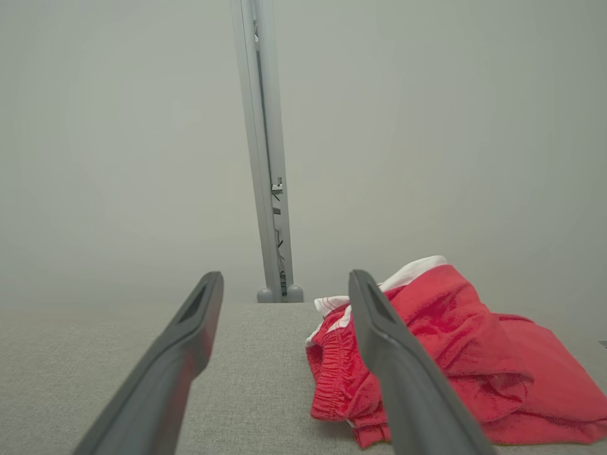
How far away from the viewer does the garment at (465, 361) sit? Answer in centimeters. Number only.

23.0

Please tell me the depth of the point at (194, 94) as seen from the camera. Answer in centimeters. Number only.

62.7

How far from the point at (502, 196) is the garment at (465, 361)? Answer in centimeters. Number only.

54.2

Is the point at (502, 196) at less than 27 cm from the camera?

No.

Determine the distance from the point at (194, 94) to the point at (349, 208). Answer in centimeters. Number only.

39.4

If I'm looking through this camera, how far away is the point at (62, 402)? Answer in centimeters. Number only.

27.3

